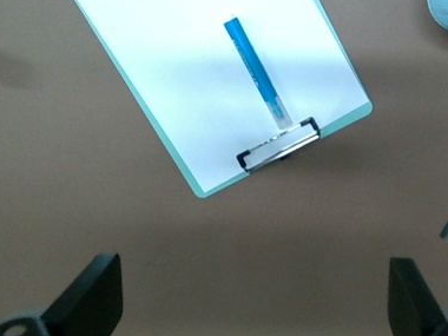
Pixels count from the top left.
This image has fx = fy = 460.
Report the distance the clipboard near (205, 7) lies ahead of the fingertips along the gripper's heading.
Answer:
Roughly 0.325 m.
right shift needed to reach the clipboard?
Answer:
No.
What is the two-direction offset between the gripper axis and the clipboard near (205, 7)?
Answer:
Left: 0.073 m, up: 0.122 m.
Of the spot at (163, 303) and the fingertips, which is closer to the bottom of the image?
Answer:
The spot at (163, 303).
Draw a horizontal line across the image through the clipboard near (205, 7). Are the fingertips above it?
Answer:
No.
